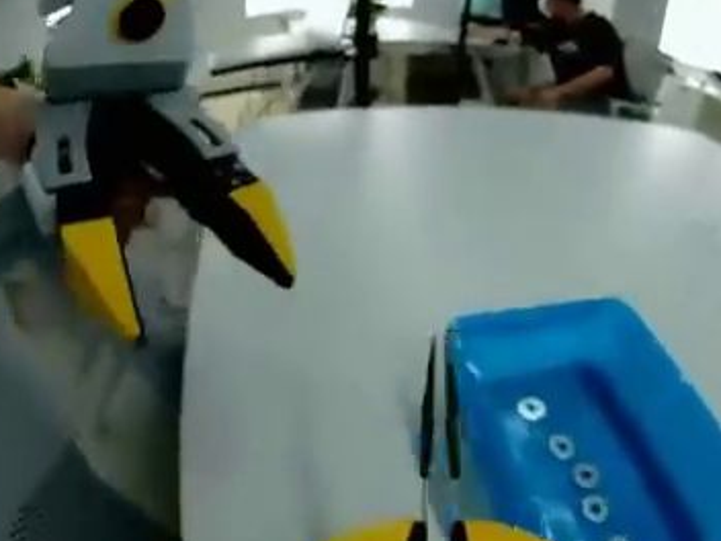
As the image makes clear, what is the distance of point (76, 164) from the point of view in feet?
0.503

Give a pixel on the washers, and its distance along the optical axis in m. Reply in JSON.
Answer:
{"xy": [562, 447], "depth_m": 0.210}

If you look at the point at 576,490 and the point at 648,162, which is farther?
the point at 648,162

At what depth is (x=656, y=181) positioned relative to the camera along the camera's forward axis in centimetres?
54.5

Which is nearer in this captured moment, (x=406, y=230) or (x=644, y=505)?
(x=644, y=505)

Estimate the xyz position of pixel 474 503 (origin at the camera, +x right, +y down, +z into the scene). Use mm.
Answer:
(55, 118, 192)

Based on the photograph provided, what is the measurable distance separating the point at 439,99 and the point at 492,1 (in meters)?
0.873

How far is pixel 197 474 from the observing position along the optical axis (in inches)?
8.27

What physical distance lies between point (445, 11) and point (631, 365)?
13.553 feet

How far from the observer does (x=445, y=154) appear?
1.870 feet

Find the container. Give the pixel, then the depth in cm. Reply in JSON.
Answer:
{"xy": [685, 490], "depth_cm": 16.3}

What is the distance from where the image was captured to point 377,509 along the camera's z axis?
0.637 ft

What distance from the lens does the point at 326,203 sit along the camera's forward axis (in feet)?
1.487

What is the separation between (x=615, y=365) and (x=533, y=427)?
7.1 centimetres

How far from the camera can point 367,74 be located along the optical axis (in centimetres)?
90.2

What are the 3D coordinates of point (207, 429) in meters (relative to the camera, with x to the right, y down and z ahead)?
(-0.093, 0.091, 0.235)

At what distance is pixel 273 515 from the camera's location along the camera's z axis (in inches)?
7.56

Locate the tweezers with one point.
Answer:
[433, 398]

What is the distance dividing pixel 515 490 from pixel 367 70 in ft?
3.006

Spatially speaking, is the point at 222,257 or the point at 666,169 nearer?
the point at 222,257
